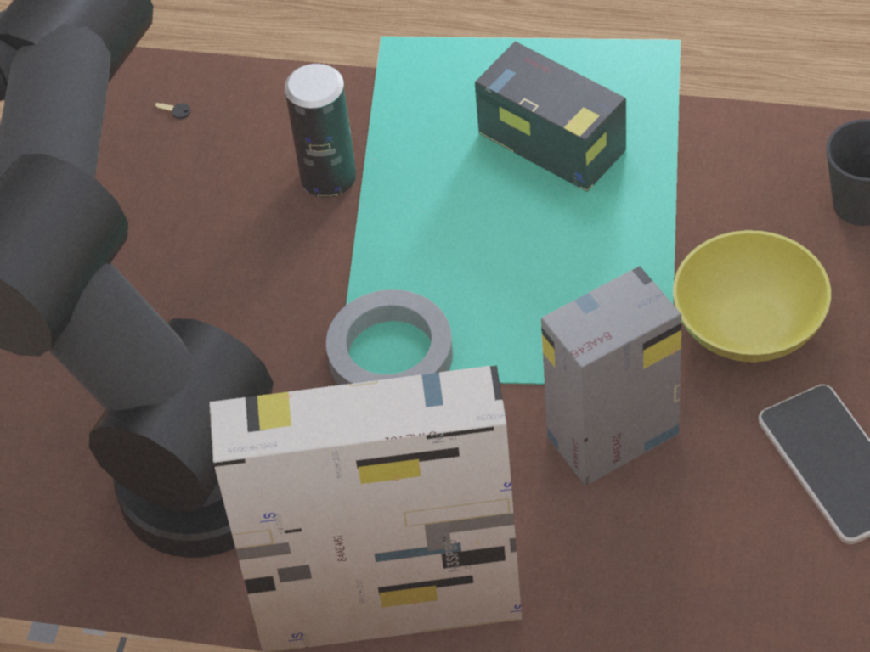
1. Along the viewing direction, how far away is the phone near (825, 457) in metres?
2.02 metres
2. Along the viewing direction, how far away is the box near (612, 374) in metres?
1.92 metres
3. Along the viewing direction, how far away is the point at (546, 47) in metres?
2.33 metres
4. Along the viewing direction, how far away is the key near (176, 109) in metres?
2.31 metres
